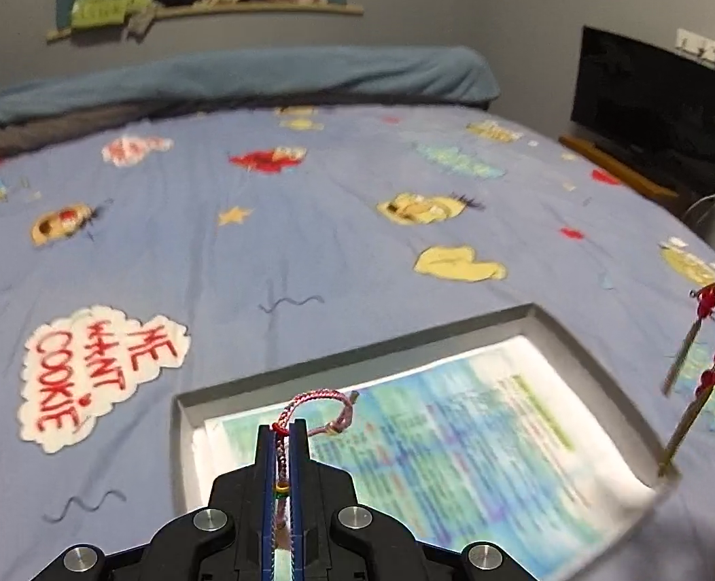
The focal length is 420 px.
Can you tell how far pixel 287,208 is from the camera?
a) 86 inches
b) 42 inches
c) 176 inches
d) 20 inches
d
Quick one: depth of pixel 43,215?
a) 10 inches
b) 19 inches
c) 34 inches
d) 63 inches
b
Report the depth value at pixel 508,191.
a) 16 inches
b) 25 inches
c) 38 inches
b
Pixel 556,573 — depth?
a) 26 inches
b) 14 inches
c) 7 inches
c
